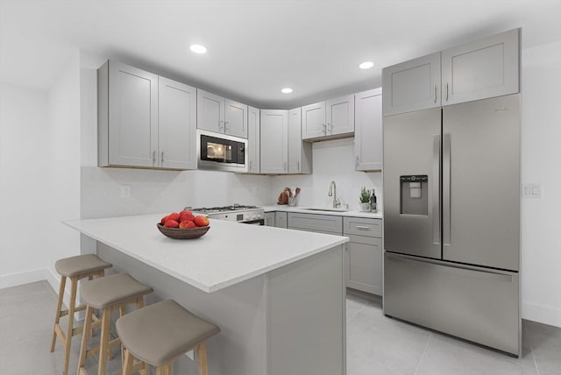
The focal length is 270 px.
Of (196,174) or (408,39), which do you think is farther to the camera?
(196,174)

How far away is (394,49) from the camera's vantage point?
2471 mm

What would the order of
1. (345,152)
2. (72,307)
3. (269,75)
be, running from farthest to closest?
(345,152) → (269,75) → (72,307)

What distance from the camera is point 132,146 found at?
8.26 feet

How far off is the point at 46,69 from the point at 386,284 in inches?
162

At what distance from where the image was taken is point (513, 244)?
1.92 meters

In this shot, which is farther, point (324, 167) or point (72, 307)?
point (324, 167)

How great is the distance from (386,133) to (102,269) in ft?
8.53

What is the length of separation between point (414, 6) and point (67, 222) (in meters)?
3.17

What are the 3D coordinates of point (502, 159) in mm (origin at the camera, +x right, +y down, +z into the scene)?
(1609, -206, 1956)

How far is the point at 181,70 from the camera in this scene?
2871 millimetres

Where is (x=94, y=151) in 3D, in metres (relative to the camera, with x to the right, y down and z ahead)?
(-1.74, -0.34, 2.52)

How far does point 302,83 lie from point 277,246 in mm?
2542

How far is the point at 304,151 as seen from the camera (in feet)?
12.7

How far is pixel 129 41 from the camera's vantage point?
91.1 inches

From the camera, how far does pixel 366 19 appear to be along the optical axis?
203 cm

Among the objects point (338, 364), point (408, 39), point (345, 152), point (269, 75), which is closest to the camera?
point (338, 364)

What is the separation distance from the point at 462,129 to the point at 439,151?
22 cm

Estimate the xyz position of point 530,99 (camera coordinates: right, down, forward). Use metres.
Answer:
(2.28, -0.80, 2.46)

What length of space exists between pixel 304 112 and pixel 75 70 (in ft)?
8.36

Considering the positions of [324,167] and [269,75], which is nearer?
[269,75]

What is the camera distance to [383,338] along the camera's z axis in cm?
220

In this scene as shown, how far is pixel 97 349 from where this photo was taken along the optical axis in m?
1.71
